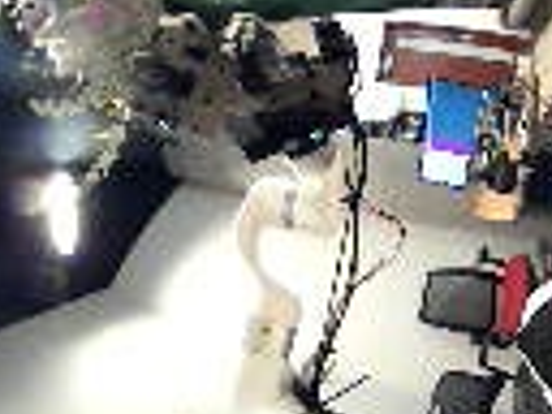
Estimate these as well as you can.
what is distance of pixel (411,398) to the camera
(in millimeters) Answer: Approx. 1623 mm
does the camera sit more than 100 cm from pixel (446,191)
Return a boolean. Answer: True
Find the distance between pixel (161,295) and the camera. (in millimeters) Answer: Approx. 2500 mm
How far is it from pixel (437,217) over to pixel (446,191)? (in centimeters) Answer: Approx. 26.1 cm
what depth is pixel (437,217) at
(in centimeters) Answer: Approx. 251.2 cm
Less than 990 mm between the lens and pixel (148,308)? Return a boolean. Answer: False
